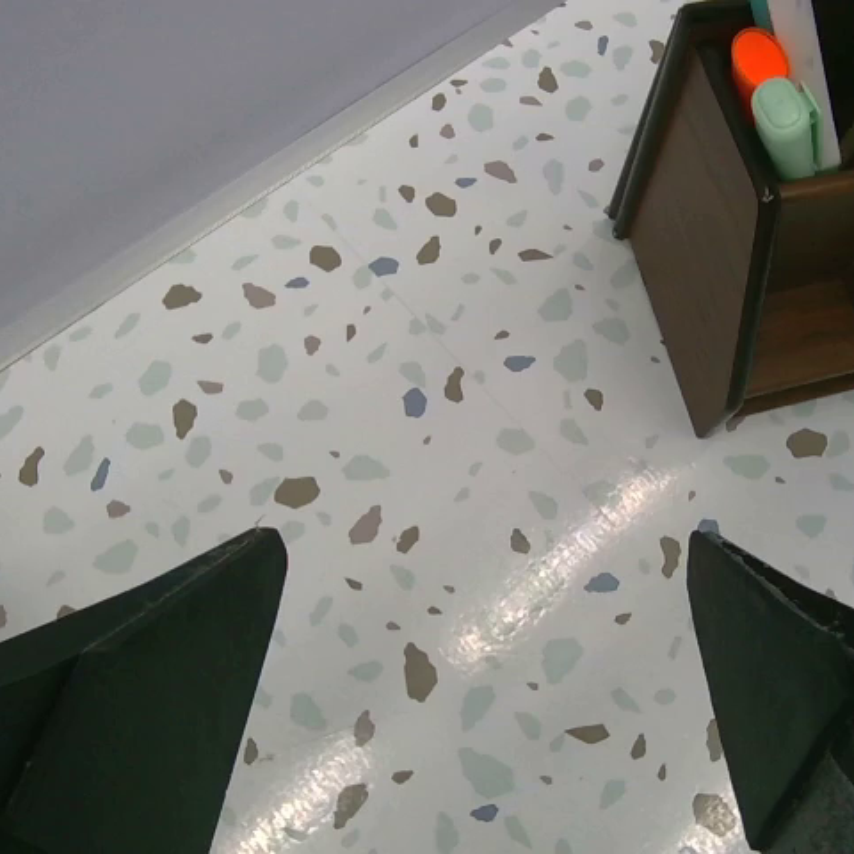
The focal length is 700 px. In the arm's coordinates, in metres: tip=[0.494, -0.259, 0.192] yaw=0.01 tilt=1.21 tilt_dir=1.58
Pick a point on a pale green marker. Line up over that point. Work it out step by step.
Pale green marker: at (789, 125)
Spot straight below the gripper: (500, 628)
Offset right in the image ≈ 0.095 m
Offset up in the image ≈ 0.141 m
Image right, in the arm's axes = (cos(yaw), sin(yaw)) = (cos(0.01), sin(0.01)) = (1.000, 0.010)
Image up, in the arm's axes = (-sin(yaw), cos(yaw)) = (-0.010, 1.000)
Move = offset right · image right + offset up · image up = 0.095 · (1.000, 0.010) + 0.141 · (-0.010, 1.000) = (0.094, 0.142) m
Goal = tip + move = (0.494, -0.259) + (0.094, 0.142) = (0.588, -0.117) m
Distance to move = √(0.094² + 0.142²) = 0.170 m
Lined up to begin with (within 0.02 m)? 0.170 ≥ 0.02, so no
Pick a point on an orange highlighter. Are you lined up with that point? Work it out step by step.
Orange highlighter: at (760, 54)
Spot straight below the gripper: (500, 628)
Offset right in the image ≈ 0.092 m
Offset up in the image ≈ 0.175 m
Image right, in the arm's axes = (cos(yaw), sin(yaw)) = (cos(0.01), sin(0.01)) = (1.000, 0.010)
Image up, in the arm's axes = (-sin(yaw), cos(yaw)) = (-0.010, 1.000)
Move = offset right · image right + offset up · image up = 0.092 · (1.000, 0.010) + 0.175 · (-0.010, 1.000) = (0.090, 0.176) m
Goal = tip + move = (0.494, -0.259) + (0.090, 0.176) = (0.584, -0.083) m
Distance to move = √(0.090² + 0.176²) = 0.198 m
Lined up (within 0.02 m)? 0.198 ≥ 0.02, so no
